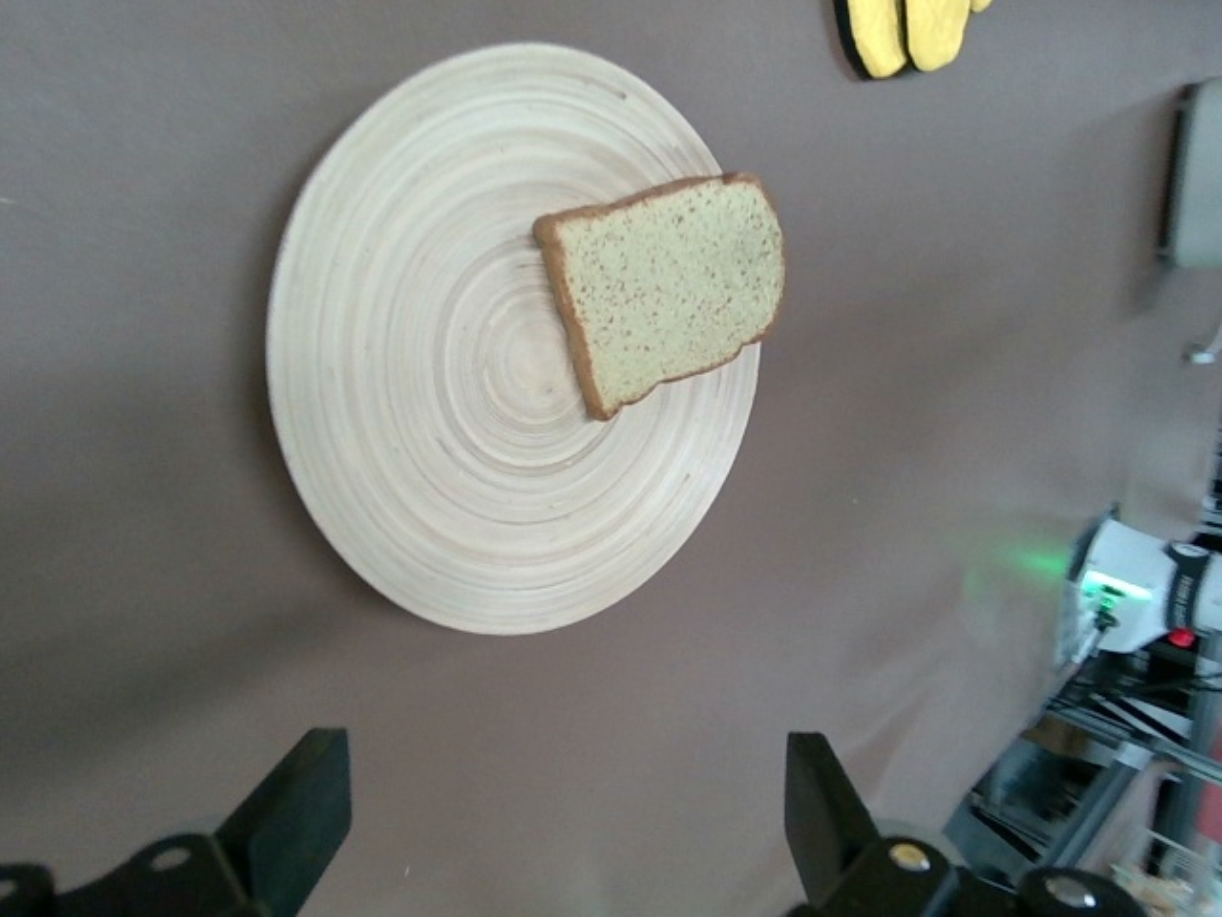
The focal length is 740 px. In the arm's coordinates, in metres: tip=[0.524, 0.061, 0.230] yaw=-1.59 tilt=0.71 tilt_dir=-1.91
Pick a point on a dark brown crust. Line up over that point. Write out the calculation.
Dark brown crust: at (545, 228)
Spot straight below the gripper: (269, 492)
Error right in the picture ≈ 0.143 m
Error up in the picture ≈ 0.115 m
Picture right, in the arm's axes = (cos(yaw), sin(yaw)) = (cos(-1.59), sin(-1.59)) = (-0.019, -1.000)
Picture up, in the arm's axes = (-sin(yaw), cos(yaw)) = (1.000, -0.019)
Move = error right × picture right + error up × picture up = 0.143 × (-0.019, -1.000) + 0.115 × (1.000, -0.019) = (0.112, -0.145) m
New position = tip + move = (0.524, 0.061) + (0.112, -0.145) = (0.636, -0.084) m
Length of the move = √(0.112² + (-0.145)²) = 0.183 m
Lined up before moving (within 0.02 m)? 0.183 ≥ 0.02, so no
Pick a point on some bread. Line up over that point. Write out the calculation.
Bread: at (663, 276)
Spot straight below the gripper: (269, 492)
Error right in the picture ≈ 0.208 m
Error up in the picture ≈ 0.089 m
Picture right, in the arm's axes = (cos(yaw), sin(yaw)) = (cos(-1.59), sin(-1.59)) = (-0.019, -1.000)
Picture up, in the arm's axes = (-sin(yaw), cos(yaw)) = (1.000, -0.019)
Move = error right × picture right + error up × picture up = 0.208 × (-0.019, -1.000) + 0.089 × (1.000, -0.019) = (0.085, -0.210) m
New position = tip + move = (0.524, 0.061) + (0.085, -0.210) = (0.609, -0.149) m
Length of the move = √(0.085² + (-0.210)²) = 0.227 m
Lined up before moving (within 0.02 m)? 0.227 ≥ 0.02, so no
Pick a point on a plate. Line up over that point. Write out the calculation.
Plate: at (451, 467)
Spot straight below the gripper: (269, 492)
Error right in the picture ≈ 0.086 m
Error up in the picture ≈ -0.002 m
Picture right, in the arm's axes = (cos(yaw), sin(yaw)) = (cos(-1.59), sin(-1.59)) = (-0.019, -1.000)
Picture up, in the arm's axes = (-sin(yaw), cos(yaw)) = (1.000, -0.019)
Move = error right × picture right + error up × picture up = 0.086 × (-0.019, -1.000) + (-0.002) × (1.000, -0.019) = (-0.004, -0.086) m
New position = tip + move = (0.524, 0.061) + (-0.004, -0.086) = (0.520, -0.025) m
Length of the move = √((-0.004)² + (-0.086)²) = 0.086 m
Lined up before moving (within 0.02 m)? 0.086 ≥ 0.02, so no
